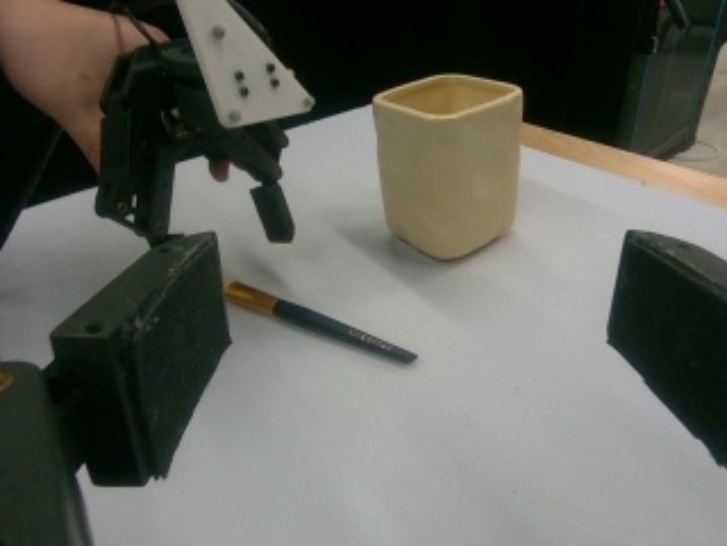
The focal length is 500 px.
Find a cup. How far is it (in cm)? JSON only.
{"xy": [446, 117], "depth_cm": 29.8}
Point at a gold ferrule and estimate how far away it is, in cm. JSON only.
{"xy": [244, 296], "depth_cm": 33.7}
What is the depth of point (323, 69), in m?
0.878
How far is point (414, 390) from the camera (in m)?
0.269
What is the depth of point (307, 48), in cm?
84.5
